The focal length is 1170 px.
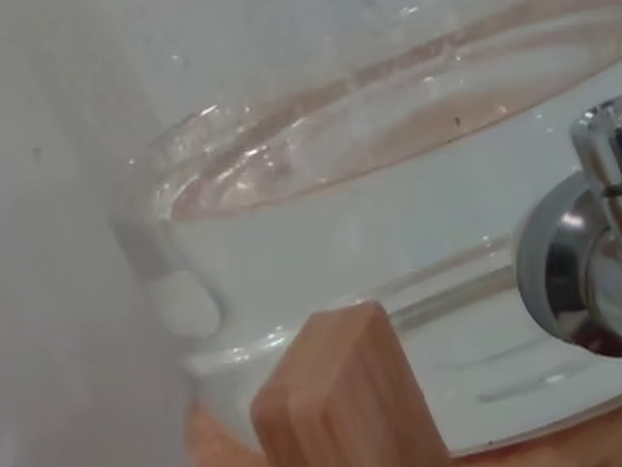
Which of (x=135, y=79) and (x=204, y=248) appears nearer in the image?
(x=204, y=248)

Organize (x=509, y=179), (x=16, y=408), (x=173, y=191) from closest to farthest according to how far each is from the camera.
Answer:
(x=509, y=179)
(x=173, y=191)
(x=16, y=408)

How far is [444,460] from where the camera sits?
20.9 centimetres

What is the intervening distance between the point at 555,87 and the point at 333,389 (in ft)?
0.22

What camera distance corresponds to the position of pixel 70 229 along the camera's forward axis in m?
0.38

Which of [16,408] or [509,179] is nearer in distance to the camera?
[509,179]

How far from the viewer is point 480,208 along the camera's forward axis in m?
0.21

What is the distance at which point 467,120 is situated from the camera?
0.21 metres

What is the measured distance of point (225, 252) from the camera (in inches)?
8.84

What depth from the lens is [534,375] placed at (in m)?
0.22

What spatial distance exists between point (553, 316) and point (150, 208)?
86 millimetres

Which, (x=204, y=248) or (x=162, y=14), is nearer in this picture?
(x=204, y=248)

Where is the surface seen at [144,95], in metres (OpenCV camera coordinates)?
(-0.054, -0.045, 0.382)

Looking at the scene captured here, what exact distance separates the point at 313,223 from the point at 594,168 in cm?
5.4

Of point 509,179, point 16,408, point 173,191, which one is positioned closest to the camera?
point 509,179

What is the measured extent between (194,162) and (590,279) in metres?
0.10

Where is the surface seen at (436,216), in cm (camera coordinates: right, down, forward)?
(2.2, -0.3, 20.7)

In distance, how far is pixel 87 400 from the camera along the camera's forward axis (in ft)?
1.25

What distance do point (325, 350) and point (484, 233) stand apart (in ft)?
0.12

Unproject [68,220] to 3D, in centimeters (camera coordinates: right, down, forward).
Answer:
(-7.9, -0.4, 38.0)

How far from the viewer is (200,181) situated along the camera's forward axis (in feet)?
0.81

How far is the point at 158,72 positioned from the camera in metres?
0.38

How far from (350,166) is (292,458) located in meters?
0.06
